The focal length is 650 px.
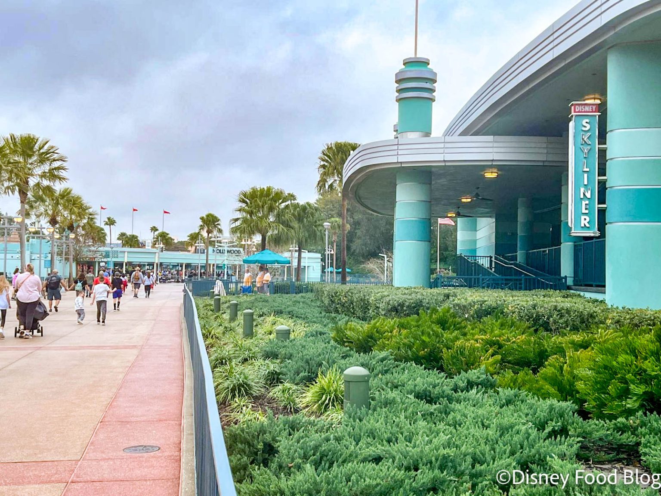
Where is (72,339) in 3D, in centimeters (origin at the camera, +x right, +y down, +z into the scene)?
(-632, 223, 1599)

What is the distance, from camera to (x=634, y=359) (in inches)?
224

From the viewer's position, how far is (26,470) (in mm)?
5969

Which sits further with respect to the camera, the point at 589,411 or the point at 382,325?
the point at 382,325

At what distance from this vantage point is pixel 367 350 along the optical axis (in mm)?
9945

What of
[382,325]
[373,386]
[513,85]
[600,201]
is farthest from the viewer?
[600,201]

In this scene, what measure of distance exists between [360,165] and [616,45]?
31.7 ft

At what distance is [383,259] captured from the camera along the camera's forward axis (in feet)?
240

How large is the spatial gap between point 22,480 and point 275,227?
3712 cm

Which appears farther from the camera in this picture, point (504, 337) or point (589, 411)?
point (504, 337)

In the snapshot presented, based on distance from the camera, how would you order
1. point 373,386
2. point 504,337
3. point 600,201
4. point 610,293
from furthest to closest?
point 600,201
point 610,293
point 504,337
point 373,386

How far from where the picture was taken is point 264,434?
18.0ft

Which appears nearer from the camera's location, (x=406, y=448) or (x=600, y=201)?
(x=406, y=448)

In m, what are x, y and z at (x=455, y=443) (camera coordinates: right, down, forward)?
(0.96, 1.50, 5.00)

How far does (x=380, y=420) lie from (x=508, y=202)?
23356 millimetres

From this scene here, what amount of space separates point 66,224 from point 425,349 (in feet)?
185

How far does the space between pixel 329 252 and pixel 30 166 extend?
33.8 metres

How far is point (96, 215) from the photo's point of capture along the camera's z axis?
79.8 m

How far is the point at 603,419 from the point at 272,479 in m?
3.08

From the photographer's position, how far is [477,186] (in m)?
23.5

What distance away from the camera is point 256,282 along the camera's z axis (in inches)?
1382

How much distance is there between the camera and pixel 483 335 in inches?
344

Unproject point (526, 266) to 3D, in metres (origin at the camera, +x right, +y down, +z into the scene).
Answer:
(7.62, 0.73, 25.28)
